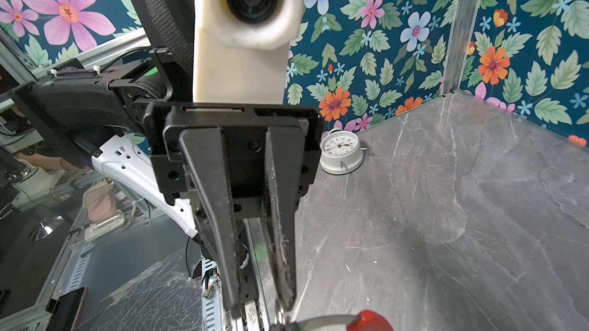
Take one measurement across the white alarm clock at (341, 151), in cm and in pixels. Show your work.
Physical size ≈ 12.2 cm
Edges: (341, 130), (341, 174)
Size in pixels = 174 - 130 = 44 px
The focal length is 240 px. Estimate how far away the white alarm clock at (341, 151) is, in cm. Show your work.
Depth = focal length · physical size / size in pixels = 240 · 12.2 / 44 = 66.5 cm
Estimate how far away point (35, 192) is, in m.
0.969
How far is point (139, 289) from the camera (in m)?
0.559
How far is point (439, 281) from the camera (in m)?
0.409
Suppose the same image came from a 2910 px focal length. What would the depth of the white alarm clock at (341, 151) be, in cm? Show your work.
Depth = focal length · physical size / size in pixels = 2910 · 12.2 / 44 = 806.9 cm
